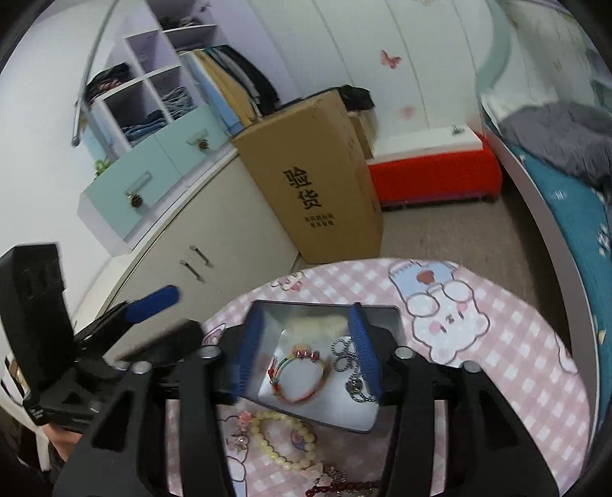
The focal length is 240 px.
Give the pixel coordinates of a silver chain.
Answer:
(350,363)

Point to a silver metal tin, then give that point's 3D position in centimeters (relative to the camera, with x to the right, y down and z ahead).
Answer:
[386, 312], at (6.1, 4.7, 16.4)

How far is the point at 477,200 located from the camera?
44.39 inches

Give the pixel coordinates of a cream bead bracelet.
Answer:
[281, 440]

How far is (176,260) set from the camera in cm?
73.2

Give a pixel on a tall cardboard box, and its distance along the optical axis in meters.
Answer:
[325,180], 0.961 meters

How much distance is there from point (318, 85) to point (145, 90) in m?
1.011

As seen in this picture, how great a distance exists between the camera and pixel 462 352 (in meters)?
0.160

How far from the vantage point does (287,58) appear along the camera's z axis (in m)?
1.119

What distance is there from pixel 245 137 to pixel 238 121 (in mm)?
226

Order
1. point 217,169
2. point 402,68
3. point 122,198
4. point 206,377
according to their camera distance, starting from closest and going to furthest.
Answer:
point 206,377 < point 122,198 < point 217,169 < point 402,68

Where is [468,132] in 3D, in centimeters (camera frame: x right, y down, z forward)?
(92.7, -66.6, 97.9)

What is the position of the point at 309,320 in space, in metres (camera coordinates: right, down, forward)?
(0.004, 0.070, 0.223)

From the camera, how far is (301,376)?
21.7 cm

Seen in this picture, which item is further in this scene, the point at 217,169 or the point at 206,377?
the point at 217,169

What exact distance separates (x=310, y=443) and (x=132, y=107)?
4.279 ft

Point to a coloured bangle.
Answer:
(300,373)

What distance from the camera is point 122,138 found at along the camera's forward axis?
24.25 inches

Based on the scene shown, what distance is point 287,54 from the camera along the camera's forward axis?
110.1 cm

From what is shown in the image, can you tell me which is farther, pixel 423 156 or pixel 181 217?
pixel 423 156

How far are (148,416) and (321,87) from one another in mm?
1600

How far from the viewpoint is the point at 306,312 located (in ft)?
0.684

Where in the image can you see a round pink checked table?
[516, 363]
